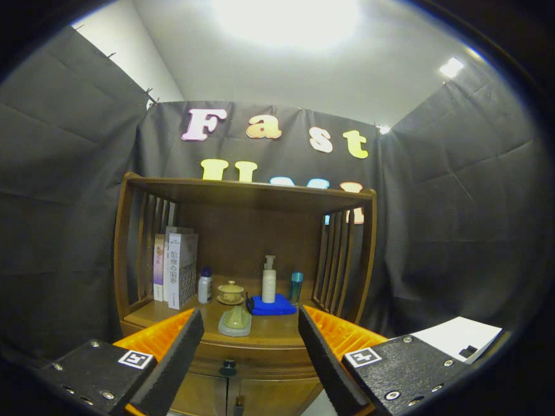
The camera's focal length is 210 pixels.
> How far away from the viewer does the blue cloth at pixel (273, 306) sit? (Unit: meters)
0.543
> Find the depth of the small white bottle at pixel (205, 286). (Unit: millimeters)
535
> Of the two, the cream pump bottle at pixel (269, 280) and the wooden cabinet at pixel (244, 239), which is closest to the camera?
cream pump bottle
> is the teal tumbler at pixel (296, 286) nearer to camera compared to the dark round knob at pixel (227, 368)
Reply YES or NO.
NO
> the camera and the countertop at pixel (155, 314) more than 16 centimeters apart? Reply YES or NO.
YES
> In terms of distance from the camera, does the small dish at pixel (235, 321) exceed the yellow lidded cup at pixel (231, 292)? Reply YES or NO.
NO
